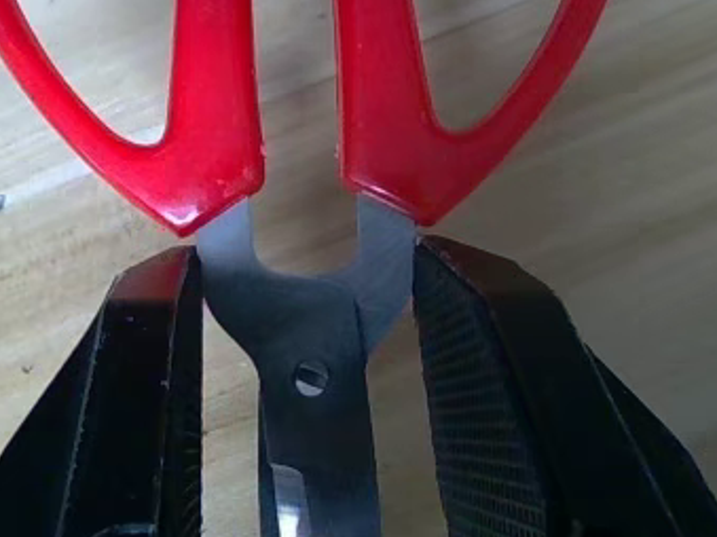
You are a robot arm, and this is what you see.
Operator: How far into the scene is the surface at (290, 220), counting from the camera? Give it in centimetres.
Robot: about 15.3 cm
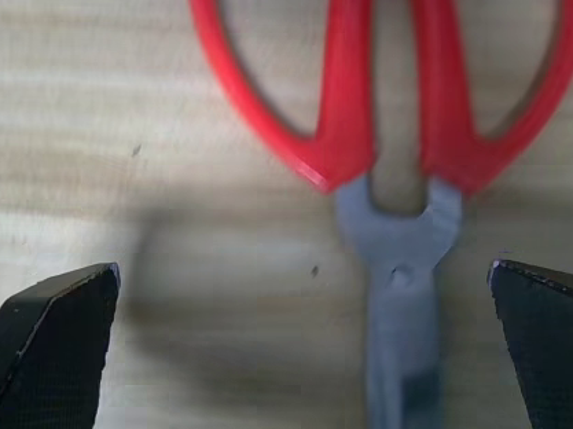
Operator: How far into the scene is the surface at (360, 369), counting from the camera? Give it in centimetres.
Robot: about 10.9 cm
